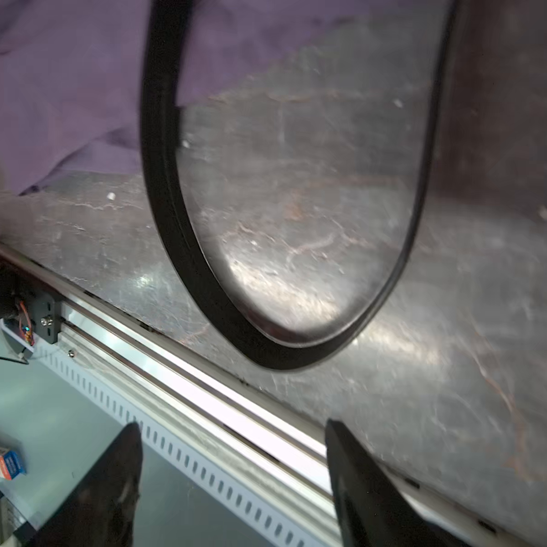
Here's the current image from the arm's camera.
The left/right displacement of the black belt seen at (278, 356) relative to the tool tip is 3.7 cm right.
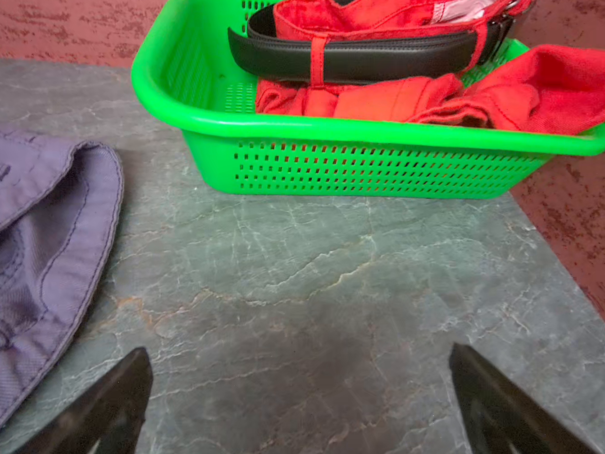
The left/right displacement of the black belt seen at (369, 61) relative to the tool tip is 5.9 cm right.
